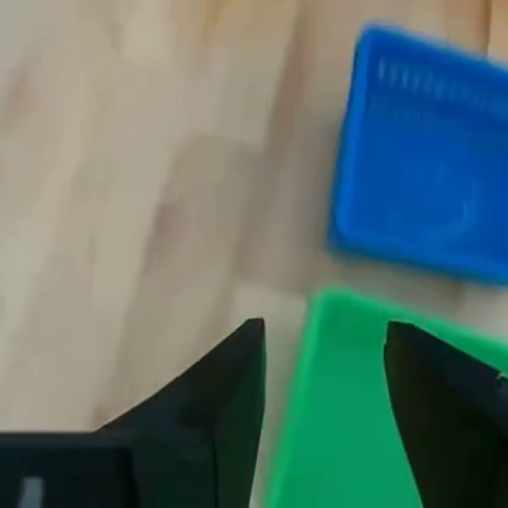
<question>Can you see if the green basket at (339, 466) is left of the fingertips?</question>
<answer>nope</answer>
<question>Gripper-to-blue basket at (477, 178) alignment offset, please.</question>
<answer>Shift it 110 mm to the right and 0 mm up.</answer>
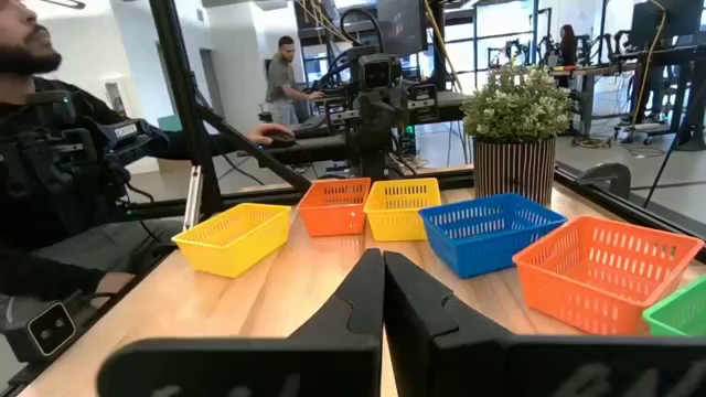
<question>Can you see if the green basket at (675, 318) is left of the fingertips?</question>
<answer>nope</answer>
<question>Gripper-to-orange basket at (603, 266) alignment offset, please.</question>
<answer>Shift it 275 mm to the right and 154 mm down.</answer>
